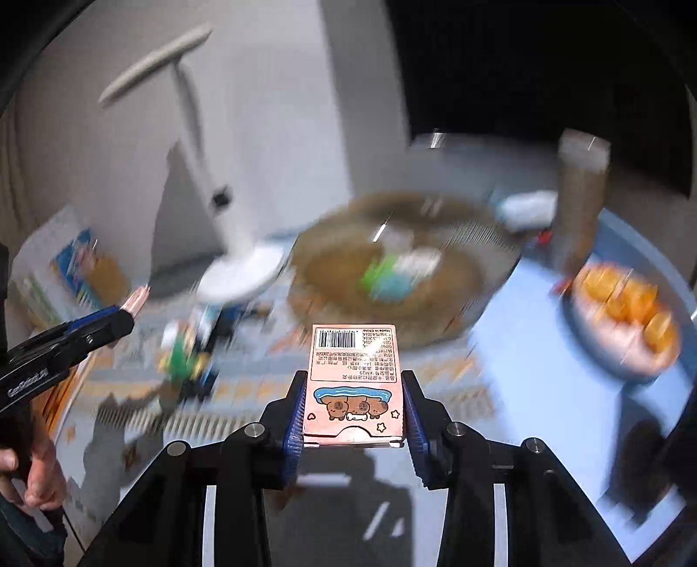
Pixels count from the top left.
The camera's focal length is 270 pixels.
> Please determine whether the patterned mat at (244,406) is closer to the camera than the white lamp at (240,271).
yes
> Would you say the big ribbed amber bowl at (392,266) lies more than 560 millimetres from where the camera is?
no
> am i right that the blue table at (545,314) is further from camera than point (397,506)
yes
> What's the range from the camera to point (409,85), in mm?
Somewhere near 242 millimetres.
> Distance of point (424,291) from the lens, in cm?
32.1 centimetres from the camera.
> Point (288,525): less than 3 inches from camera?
no
